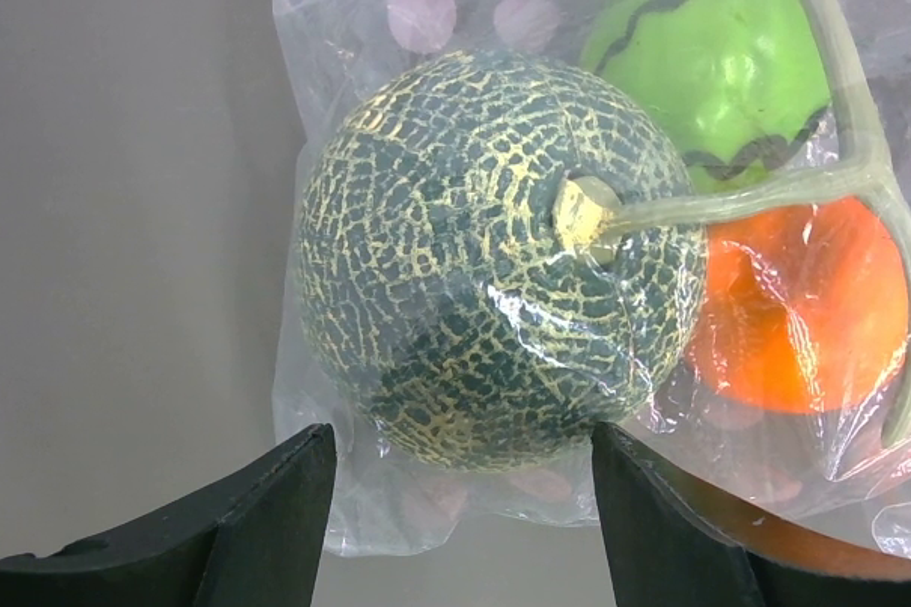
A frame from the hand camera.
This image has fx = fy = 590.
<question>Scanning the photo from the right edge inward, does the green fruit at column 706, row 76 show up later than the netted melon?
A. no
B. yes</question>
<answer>A</answer>
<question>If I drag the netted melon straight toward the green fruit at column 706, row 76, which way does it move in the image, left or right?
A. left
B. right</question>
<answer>B</answer>
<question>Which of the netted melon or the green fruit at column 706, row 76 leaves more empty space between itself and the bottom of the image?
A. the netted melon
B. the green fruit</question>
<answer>B</answer>
